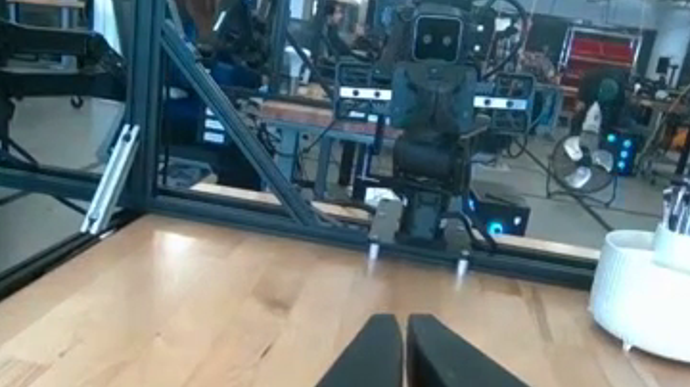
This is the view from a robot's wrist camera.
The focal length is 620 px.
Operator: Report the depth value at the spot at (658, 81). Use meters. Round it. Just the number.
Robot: 4.37
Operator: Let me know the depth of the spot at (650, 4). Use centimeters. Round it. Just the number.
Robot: 432
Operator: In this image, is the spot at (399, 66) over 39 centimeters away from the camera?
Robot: Yes.
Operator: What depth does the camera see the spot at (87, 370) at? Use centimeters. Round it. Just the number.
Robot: 44
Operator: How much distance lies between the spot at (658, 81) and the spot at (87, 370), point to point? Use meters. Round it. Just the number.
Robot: 4.64
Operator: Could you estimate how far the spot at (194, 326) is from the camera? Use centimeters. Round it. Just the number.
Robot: 52
